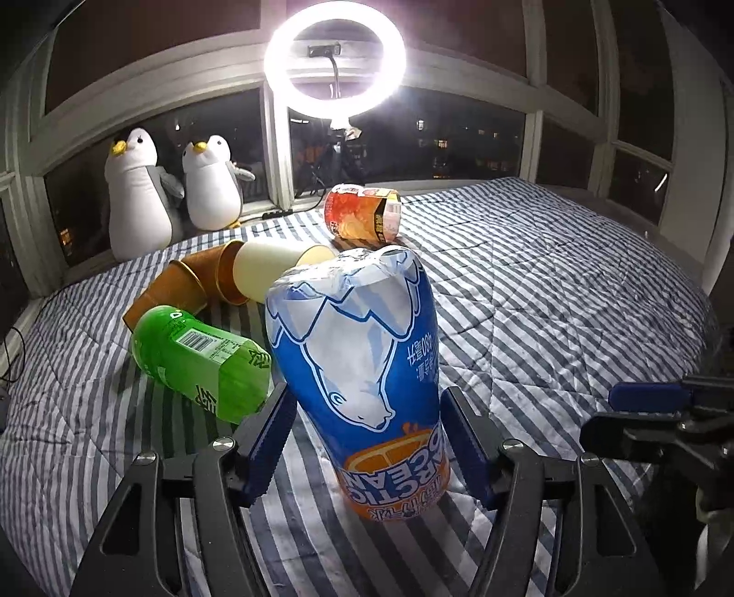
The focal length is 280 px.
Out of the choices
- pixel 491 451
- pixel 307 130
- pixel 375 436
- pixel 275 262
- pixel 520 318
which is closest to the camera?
pixel 491 451

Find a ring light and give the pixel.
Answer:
(335, 60)

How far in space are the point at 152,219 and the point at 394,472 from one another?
59.0 cm

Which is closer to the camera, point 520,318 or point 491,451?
point 491,451

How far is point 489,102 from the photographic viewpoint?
0.671 m

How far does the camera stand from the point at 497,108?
69.7 cm

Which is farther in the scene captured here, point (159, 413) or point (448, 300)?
point (448, 300)

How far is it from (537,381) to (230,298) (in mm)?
310

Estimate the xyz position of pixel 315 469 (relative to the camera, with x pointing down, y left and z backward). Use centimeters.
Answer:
(9.8, 3.3, -15.6)

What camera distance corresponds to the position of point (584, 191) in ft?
3.607

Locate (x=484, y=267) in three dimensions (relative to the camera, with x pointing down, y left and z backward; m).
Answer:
(-0.061, -0.157, -0.358)

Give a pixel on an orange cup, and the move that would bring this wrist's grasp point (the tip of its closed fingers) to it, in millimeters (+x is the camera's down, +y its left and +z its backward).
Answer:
(363, 214), offset (-171, 7, -242)

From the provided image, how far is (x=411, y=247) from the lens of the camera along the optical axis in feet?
1.332

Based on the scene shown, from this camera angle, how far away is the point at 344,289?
8.1 centimetres

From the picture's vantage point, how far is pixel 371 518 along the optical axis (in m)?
0.121

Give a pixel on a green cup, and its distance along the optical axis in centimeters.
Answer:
[197, 363], 15.5 centimeters

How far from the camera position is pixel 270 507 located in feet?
0.434

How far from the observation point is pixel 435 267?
0.361m

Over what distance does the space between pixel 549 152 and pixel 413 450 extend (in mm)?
1286

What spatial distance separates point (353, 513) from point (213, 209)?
572mm
